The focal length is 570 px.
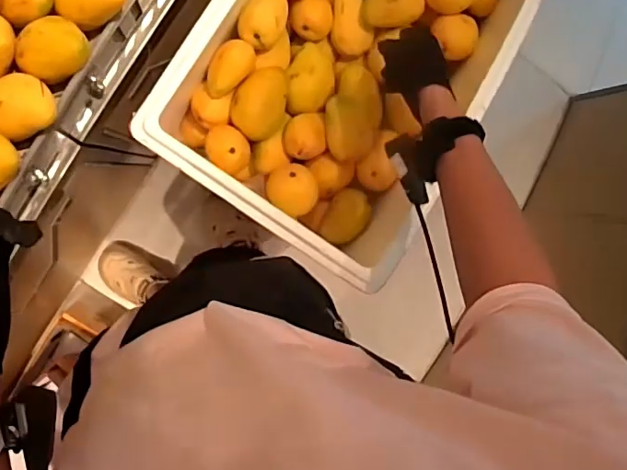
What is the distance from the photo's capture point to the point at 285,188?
762 millimetres

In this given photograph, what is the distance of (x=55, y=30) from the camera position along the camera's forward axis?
47.1 cm

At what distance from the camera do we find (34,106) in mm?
484

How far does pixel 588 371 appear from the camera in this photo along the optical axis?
29.4cm

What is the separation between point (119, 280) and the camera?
1432 millimetres

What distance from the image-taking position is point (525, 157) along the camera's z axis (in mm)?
1794

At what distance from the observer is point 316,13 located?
2.562 ft

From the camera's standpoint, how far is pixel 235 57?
0.719 m

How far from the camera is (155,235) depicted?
1489mm
